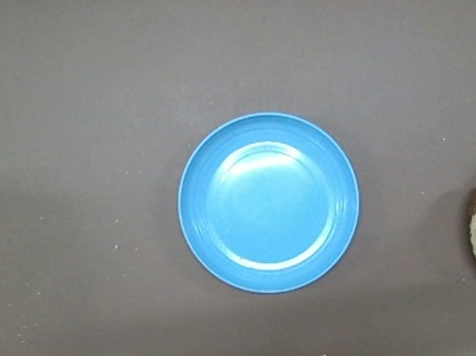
Measured across, the blue plate at pixel x=266, y=188 comes to 19.8 cm.
